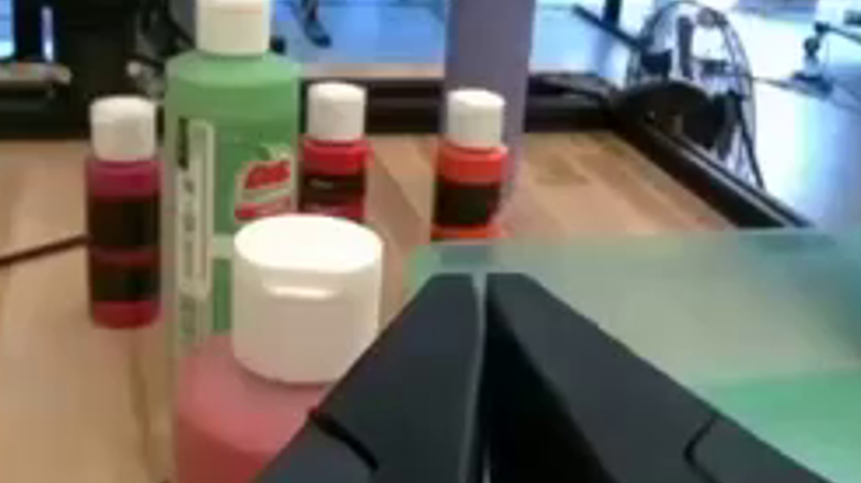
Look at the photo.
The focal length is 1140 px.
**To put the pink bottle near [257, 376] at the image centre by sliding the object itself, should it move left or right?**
Right.

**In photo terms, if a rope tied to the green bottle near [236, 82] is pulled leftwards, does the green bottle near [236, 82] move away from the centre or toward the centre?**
Away from the centre.

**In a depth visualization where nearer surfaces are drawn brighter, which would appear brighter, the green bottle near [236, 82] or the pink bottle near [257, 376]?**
The pink bottle.

